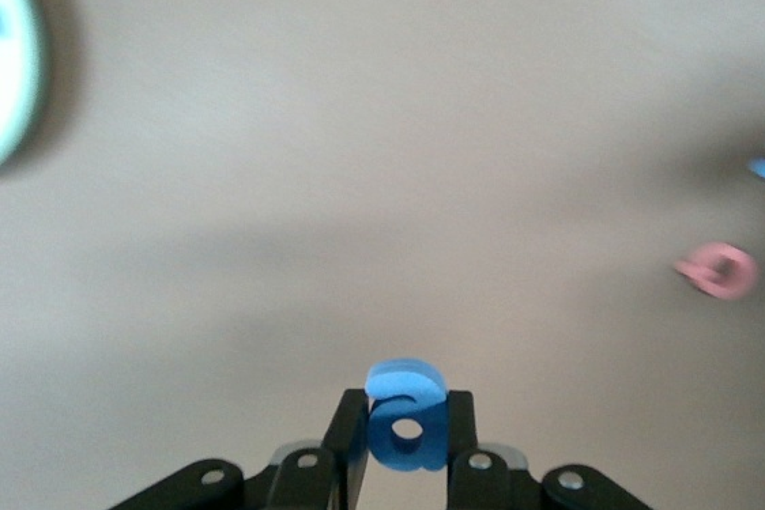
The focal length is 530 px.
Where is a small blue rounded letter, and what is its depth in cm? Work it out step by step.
Position in the image: (404, 412)
Opposite edges: (407, 359), (407, 471)
Apparent size = 471 − 359 = 112 px
Physical size ≈ 3.2 cm
Distance = focal length × physical size / apparent size = 530 × 3.2 / 112 = 15.1 cm
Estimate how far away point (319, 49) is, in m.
0.327
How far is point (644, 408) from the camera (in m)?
0.351
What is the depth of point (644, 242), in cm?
32.7
